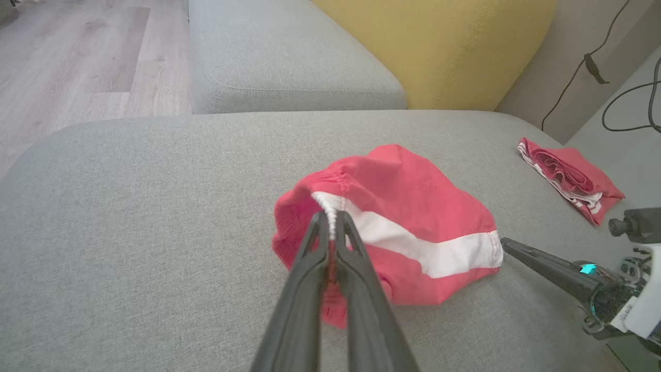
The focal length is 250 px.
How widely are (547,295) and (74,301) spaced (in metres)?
0.493

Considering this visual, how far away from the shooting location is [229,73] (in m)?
0.563

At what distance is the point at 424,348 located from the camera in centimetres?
23.3

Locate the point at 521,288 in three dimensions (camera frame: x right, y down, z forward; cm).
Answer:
(23.3, 11.1, 29.9)

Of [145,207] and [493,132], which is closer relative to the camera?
[145,207]

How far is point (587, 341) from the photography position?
0.979ft

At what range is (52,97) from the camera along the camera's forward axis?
893 mm

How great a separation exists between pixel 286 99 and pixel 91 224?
0.450 m

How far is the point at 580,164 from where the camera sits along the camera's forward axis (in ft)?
1.563

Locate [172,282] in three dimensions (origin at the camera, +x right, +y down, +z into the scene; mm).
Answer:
(-138, 75, 219)

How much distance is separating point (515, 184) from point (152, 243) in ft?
1.728

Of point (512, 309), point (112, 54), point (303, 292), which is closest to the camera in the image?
point (303, 292)

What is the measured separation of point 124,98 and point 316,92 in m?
0.875

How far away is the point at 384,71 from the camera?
78.0cm

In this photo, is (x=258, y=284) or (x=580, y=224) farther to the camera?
(x=580, y=224)

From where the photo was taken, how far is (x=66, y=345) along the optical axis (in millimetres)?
177

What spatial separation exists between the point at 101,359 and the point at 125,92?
3.933 ft

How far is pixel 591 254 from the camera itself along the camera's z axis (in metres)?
0.371

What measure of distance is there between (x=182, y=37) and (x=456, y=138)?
67.05 inches

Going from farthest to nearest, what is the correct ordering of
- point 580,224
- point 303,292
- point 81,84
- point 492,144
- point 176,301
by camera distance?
1. point 81,84
2. point 492,144
3. point 580,224
4. point 176,301
5. point 303,292

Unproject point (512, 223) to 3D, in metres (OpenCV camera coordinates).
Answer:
(0.262, 0.039, 0.357)

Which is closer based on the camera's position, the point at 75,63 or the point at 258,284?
the point at 258,284

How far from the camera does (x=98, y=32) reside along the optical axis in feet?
4.278
